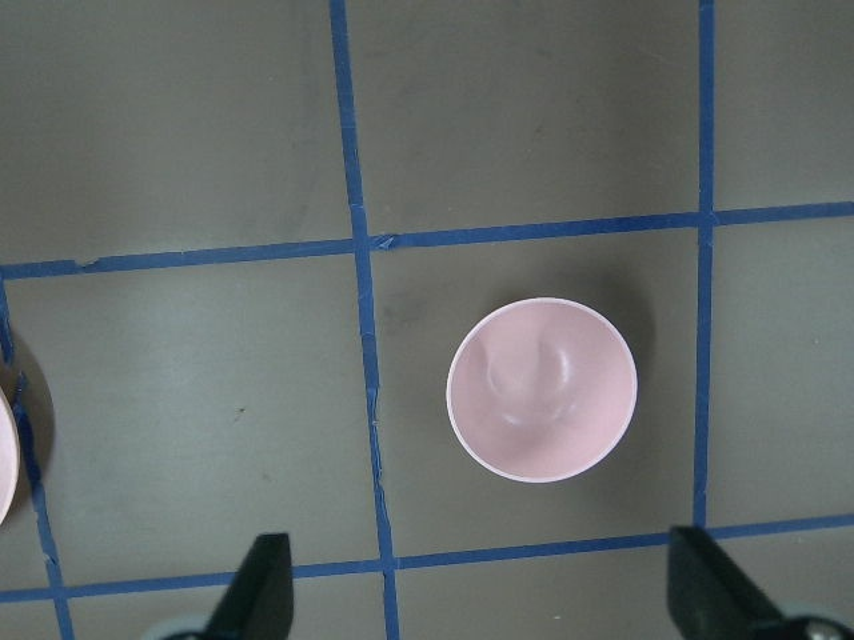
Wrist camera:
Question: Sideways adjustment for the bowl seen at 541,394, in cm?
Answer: Right 6.4 cm

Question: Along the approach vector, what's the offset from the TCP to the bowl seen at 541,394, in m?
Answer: 0.276 m

